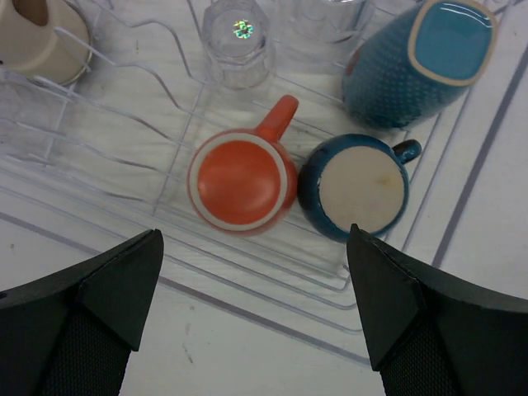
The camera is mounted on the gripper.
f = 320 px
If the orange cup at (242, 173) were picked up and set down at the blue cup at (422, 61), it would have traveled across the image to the right.
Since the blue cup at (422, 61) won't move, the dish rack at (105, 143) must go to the right in the image to meet it.
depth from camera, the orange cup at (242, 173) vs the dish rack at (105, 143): closer
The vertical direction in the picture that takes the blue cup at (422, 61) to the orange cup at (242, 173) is down.
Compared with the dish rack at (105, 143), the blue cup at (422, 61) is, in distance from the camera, closer.
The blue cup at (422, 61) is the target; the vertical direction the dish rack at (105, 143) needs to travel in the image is up.
